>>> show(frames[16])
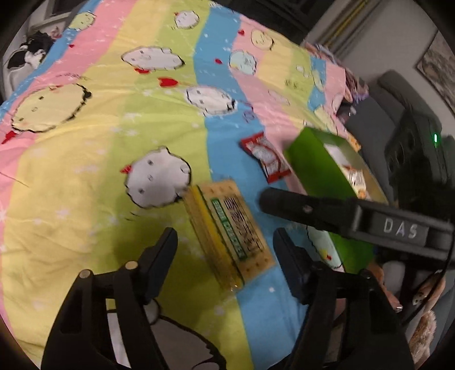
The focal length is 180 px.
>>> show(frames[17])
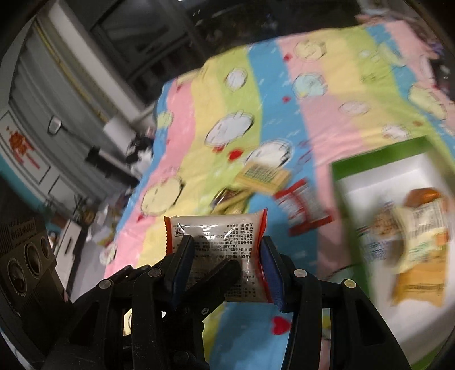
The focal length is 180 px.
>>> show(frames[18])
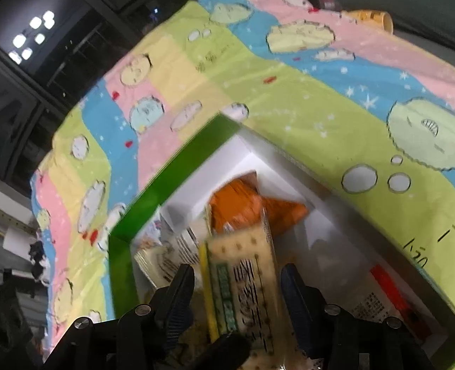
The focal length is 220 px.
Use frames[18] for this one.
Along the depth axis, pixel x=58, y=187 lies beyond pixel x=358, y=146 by 37.7 cm.
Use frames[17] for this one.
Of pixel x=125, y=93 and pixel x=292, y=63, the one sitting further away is pixel x=125, y=93.
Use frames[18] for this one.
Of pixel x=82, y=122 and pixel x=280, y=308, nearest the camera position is pixel x=280, y=308.
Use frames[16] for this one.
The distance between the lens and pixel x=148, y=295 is 6.2 cm.
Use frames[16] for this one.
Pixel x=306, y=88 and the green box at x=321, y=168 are 52.4 cm apart.
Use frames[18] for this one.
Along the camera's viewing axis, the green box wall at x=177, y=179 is 24.2 cm out.
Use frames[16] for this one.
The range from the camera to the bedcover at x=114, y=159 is 15.4 cm.
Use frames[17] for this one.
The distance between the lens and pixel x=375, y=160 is 17.2 cm.
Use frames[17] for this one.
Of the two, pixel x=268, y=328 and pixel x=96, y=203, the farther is pixel x=96, y=203.
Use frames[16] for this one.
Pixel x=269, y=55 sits 48.6 cm from the camera.
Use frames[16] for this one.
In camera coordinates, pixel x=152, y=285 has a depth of 6.7 cm.
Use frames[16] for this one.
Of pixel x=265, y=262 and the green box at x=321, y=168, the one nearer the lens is pixel x=265, y=262.
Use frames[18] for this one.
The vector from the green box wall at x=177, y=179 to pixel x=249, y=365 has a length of 19.7 cm.
